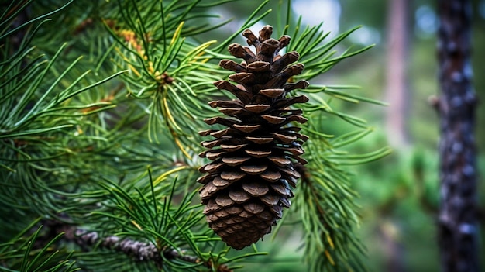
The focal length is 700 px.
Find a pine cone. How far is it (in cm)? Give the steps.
Position in the image: (253, 142)
Opposite edges: (236, 249), (270, 27)
Size in the image = √((270 - 236)² + (249 - 27)²) = 225 px
Actual size ≈ 12.0 cm
Depth = focal length × actual size / size in the image = 700 × 12.0 / 225 = 37.3 cm
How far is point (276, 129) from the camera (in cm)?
38.3
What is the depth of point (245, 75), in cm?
37.0
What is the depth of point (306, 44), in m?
0.438
